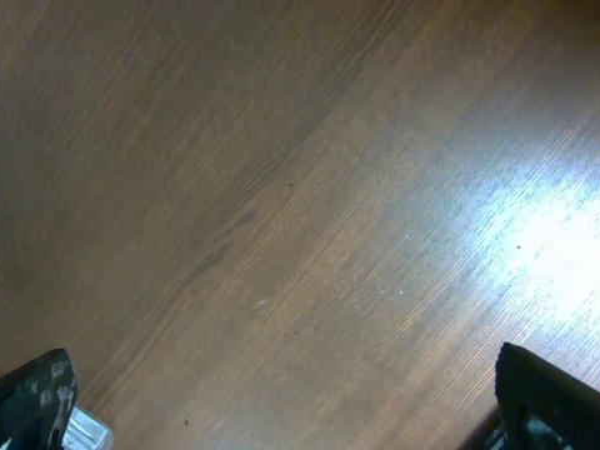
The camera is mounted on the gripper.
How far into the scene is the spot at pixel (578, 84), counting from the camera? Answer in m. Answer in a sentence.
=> The spot at pixel (578, 84) appears at a camera distance of 0.389 m.
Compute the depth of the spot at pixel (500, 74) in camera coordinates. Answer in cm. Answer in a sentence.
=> From where the picture was taken, the spot at pixel (500, 74) is about 38.6 cm away.
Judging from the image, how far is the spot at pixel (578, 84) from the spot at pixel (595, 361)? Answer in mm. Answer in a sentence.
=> In the real scene, the spot at pixel (578, 84) and the spot at pixel (595, 361) are separated by 267 mm, point to point.
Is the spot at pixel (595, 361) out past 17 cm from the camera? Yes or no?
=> yes
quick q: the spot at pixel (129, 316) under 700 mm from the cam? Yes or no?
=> yes
